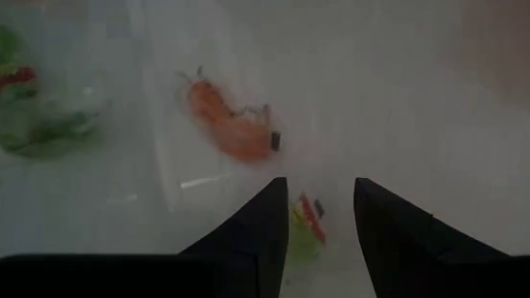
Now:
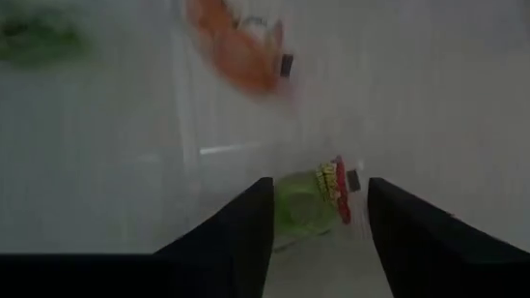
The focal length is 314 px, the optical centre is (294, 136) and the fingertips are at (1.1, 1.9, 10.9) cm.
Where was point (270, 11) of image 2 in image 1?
[261, 98]
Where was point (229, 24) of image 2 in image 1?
[226, 114]
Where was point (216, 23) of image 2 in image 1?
[215, 112]
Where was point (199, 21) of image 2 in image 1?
[199, 111]
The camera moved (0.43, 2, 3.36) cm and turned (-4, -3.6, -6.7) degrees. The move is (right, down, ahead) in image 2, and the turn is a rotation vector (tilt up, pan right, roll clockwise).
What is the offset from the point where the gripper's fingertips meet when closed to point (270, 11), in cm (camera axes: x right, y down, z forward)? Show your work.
Match in image 1: (261, 98)
Lens distortion: small
Without the rotation = (261, 98) rotated by (4, 3.6, 6.7) degrees = (287, 73)
Disparity in y = 73 − 11 = 62 px
Pixels from centre = 73 − 136 = -63 px
Depth = (focal length × move down − pixels from centre × move ahead) / disparity = (314 × 2 − (-63) × 3.36) / 62 = (628 − (-211.68)) / 62 = 839.68 / 62 = 13.5 cm
Right of the camera = (x − centre x) × depth / focal length = (270 − 294) × 13.5 / 314 = -1.0 cm
Down from the camera = (y − centre y) × depth / focal length = (11 − 136) × 13.5 / 314 = -5.4 cm
Offset = (right, down, depth) − fingertips = (-1.0, -5.4, 13.5) − (1.1, 1.9, 10.9) = (-2.1, -7.3, 2.6) cm
Would the fingertips close on that exact spot? no
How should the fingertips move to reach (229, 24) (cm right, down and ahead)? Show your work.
Match in image 1: (226, 114)
Lens distortion: small
Without the rotation = (226, 114) rotated by (4, 3.6, 6.7) degrees = (250, 86)
Disparity in y = 86 − 24 = 62 px
Pixels from centre = 86 − 136 = -50 px
Depth = (focal length × move down − pixels from centre × move ahead) / disparity = (314 × 2 − (-50) × 3.36) / 62 = (628 − (-168)) / 62 = 796 / 62 = 12.8 cm
Right of the camera = (x − centre x) × depth / focal length = (229 − 294) × 12.8 / 314 = -2.6 cm
Down from the camera = (y − centre y) × depth / focal length = (24 − 136) × 12.8 / 314 = -4.6 cm
Offset = (right, down, depth) − fingertips = (-2.6, -4.6, 12.8) − (1.1, 1.9, 10.9) = (-3.7, -6.5, 1.9) cm
Would the fingertips close on that exact spot? no
